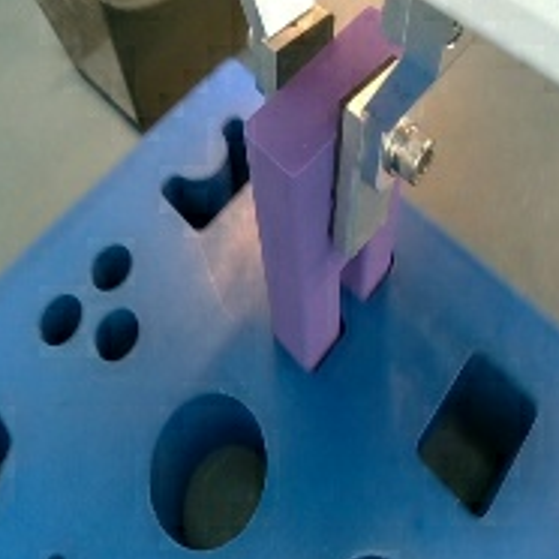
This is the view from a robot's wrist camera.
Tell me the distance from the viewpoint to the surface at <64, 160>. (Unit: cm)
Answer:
~30.7 cm
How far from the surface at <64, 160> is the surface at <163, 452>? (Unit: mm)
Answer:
~189 mm
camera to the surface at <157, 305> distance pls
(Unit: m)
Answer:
~0.201 m
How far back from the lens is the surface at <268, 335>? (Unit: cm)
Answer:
~19.1 cm
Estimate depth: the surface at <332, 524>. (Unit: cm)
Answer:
~16.0 cm
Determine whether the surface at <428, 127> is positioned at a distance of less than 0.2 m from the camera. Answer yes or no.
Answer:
no
